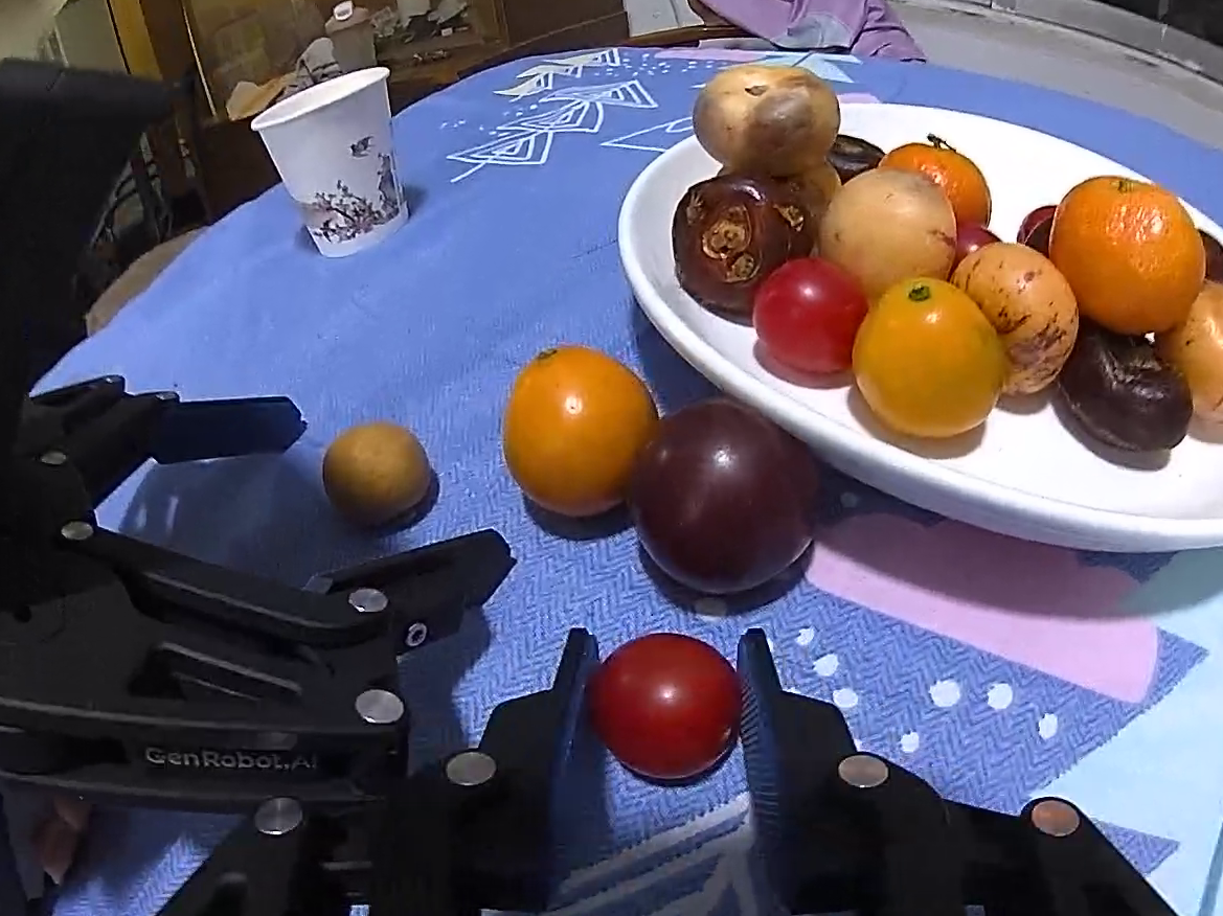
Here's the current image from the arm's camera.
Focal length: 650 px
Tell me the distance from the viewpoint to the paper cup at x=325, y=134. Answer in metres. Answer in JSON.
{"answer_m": 0.231}
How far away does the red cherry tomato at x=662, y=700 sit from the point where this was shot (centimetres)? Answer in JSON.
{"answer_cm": 10.6}
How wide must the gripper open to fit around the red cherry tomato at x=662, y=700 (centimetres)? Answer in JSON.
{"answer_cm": 2.7}
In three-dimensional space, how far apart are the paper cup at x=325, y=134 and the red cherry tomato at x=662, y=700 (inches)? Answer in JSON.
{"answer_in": 11.0}
